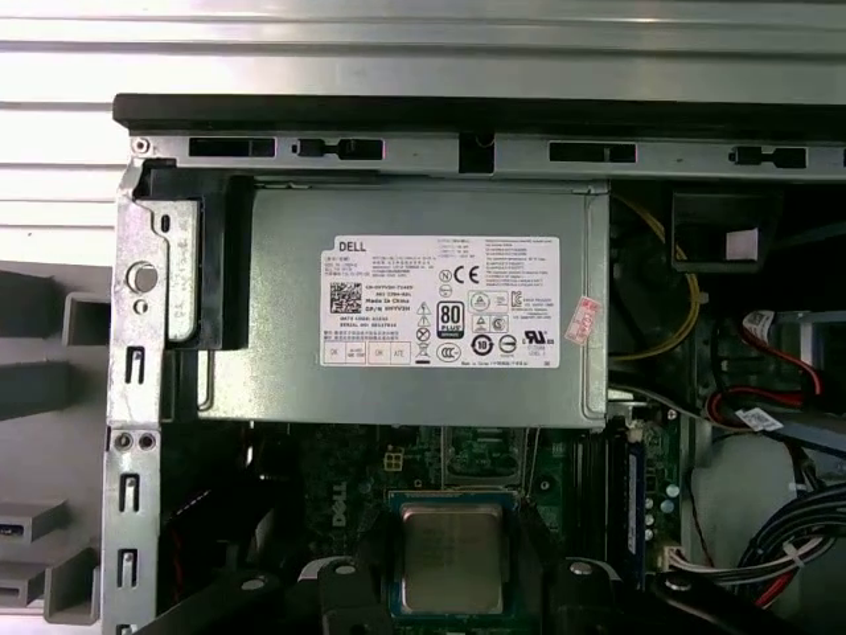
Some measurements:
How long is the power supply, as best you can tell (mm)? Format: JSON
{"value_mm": 116}
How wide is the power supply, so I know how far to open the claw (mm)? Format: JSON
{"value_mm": 79}
